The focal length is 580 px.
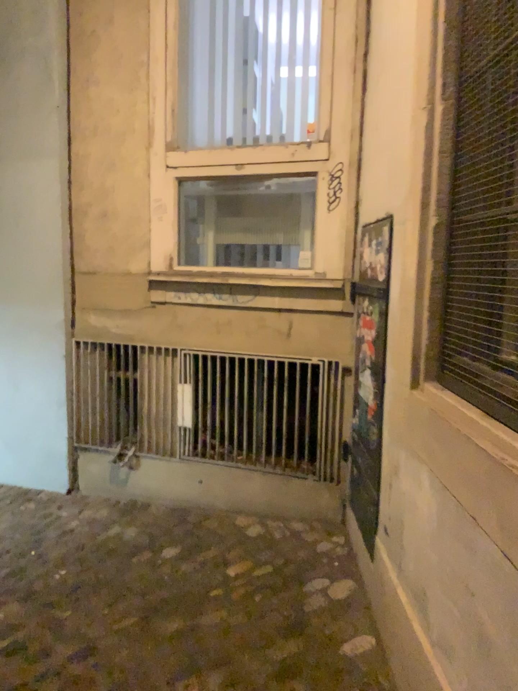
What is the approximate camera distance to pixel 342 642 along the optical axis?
6.29ft

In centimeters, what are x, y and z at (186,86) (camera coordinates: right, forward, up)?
(-38, 303, 132)

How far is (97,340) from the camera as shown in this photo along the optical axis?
3.15 meters

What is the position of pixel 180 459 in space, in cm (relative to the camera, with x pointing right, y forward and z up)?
(-41, 309, -65)

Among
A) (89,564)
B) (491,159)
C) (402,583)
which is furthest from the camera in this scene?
(89,564)

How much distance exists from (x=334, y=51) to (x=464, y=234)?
1407 millimetres

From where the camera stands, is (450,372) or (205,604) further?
(205,604)

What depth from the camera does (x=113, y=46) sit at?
2.94 meters

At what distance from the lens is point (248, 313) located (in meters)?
2.82

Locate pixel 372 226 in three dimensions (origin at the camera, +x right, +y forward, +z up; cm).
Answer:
(48, 239, 46)

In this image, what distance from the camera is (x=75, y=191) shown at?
3.08 m

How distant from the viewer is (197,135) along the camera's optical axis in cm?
309

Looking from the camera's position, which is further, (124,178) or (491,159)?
(124,178)

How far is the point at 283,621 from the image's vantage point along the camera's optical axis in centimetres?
206

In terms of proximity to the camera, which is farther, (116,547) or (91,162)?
(91,162)

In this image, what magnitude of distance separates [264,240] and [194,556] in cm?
153

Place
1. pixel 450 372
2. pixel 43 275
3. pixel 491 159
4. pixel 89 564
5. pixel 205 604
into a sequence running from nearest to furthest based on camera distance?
pixel 491 159, pixel 450 372, pixel 205 604, pixel 89 564, pixel 43 275

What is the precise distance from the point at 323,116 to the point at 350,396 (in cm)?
127

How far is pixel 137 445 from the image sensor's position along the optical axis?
317 centimetres

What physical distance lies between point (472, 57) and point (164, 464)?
2.40 m

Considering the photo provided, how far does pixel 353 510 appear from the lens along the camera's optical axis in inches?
102

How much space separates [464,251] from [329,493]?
5.21 ft

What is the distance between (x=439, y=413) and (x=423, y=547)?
379 millimetres
